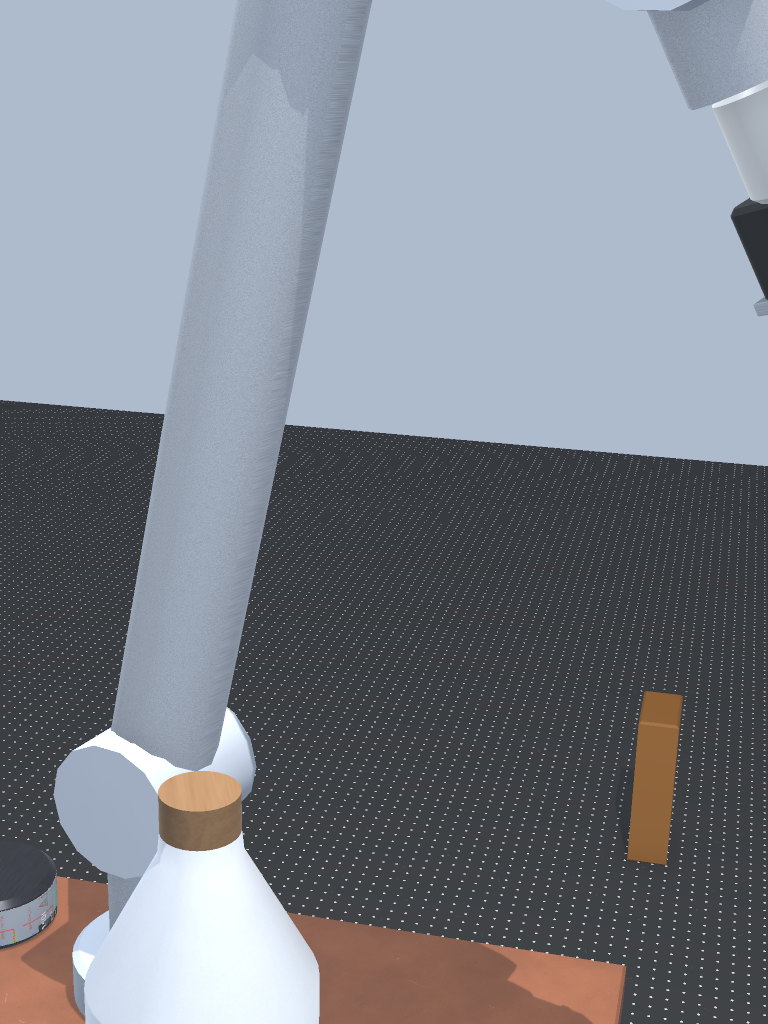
How distant is pixel x=170, y=430 from pixel x=89, y=934? I need it in millimeters. Tell me briefly.
=> About 345 millimetres apart.
Tell me how much more distant pixel x=119, y=518 is than pixel x=50, y=922. I need it in millimeters. Tell me briefly.
=> Something like 3419 millimetres.
Depth-wise, which is further back, pixel x=89, y=934 or pixel x=170, y=430? Answer in a sentence.
=> Pixel x=89, y=934 is deeper.
Which object, pixel x=279, y=208 or pixel x=298, y=632, has more distance to the camera? Answer in a sentence.
=> Pixel x=298, y=632 is more distant.
Let me know the depth of pixel x=205, y=195. I need it in millimeters. Tell me briefly.
=> 744 millimetres or so.
Please give distance of pixel x=205, y=195 from pixel x=50, y=922. I need it in millimeters. Answer in a sentence.
=> They're about 513 millimetres apart.
Estimate, in the real 3D scene, the distance from pixel x=279, y=208 to pixel x=298, y=632. I need it in millimeters. Answer in a sentence.
=> My estimate is 2958 millimetres.
